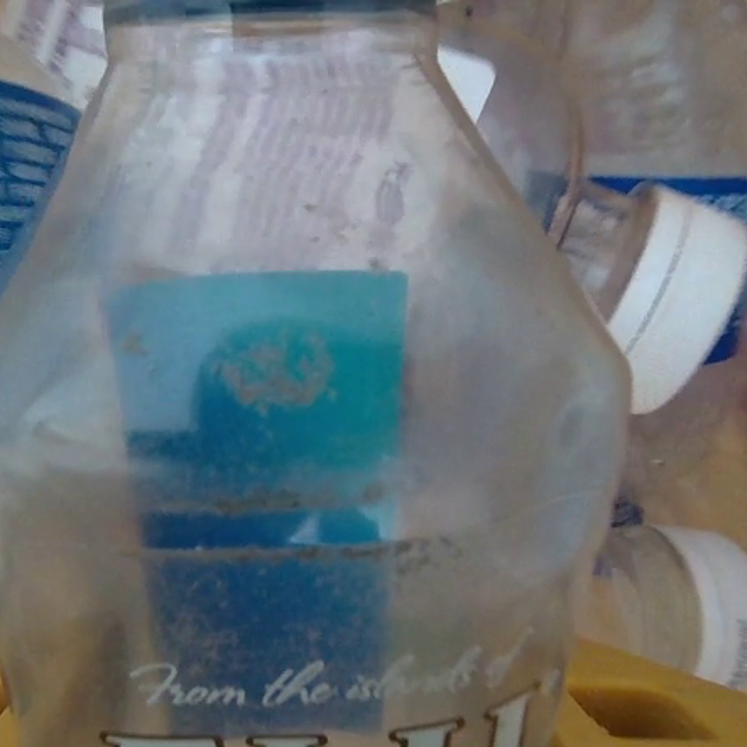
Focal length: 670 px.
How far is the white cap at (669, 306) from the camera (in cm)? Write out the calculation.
Real size ~ 1.9 cm
Edge pixels: (624, 292), (726, 325)
Size in the image = sqrt((726 - 624)**2 + (325 - 292)**2) = 107 px
Distance from the camera = focal length * real size / size in the image = 670 * 1.9 / 107 = 11.9 cm
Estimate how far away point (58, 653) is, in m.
0.053
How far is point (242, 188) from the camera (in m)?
0.055
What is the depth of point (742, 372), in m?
0.183
